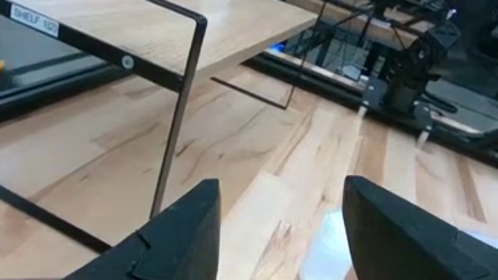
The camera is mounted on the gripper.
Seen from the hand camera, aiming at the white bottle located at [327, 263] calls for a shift down.
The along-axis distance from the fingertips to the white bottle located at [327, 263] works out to 7 inches.
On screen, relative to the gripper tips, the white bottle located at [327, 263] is lower.
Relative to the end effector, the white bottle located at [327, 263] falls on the right.
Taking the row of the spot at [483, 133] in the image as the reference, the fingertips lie below it.
